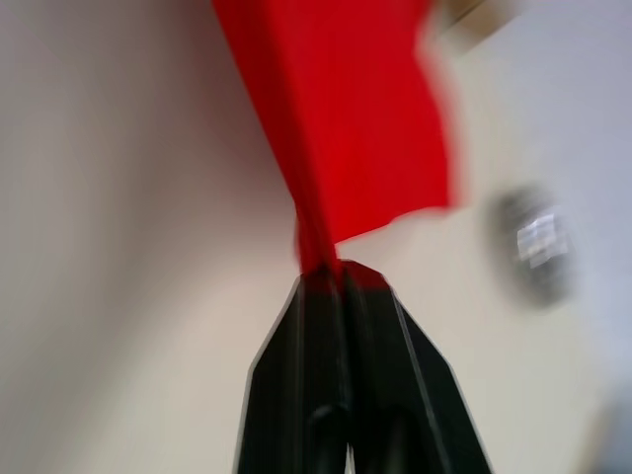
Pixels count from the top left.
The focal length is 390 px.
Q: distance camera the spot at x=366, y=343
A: Looks like 0.064 metres.
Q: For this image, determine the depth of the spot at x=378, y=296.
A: About 0.073 metres.
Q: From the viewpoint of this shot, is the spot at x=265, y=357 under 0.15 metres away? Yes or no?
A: yes
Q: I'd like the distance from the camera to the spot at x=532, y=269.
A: Estimated at 0.432 metres.
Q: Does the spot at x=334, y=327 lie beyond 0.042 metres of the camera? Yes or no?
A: yes
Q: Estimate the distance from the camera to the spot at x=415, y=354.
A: Depth: 0.064 metres.
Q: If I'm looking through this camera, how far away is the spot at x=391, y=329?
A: Roughly 0.067 metres.
